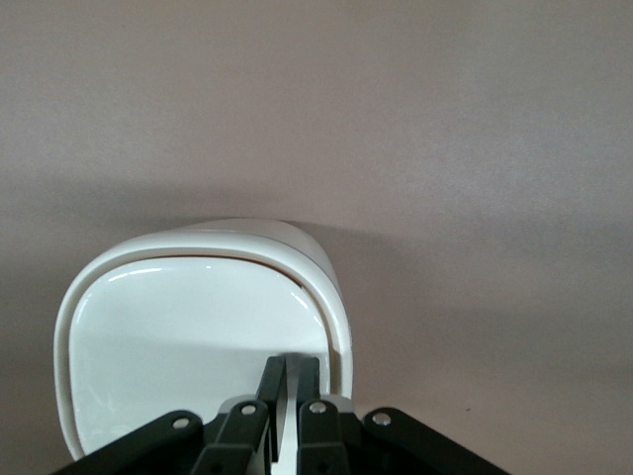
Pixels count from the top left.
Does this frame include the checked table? No.
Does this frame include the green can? No.
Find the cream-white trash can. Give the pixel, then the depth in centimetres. x=199, y=328, 15.5 cm
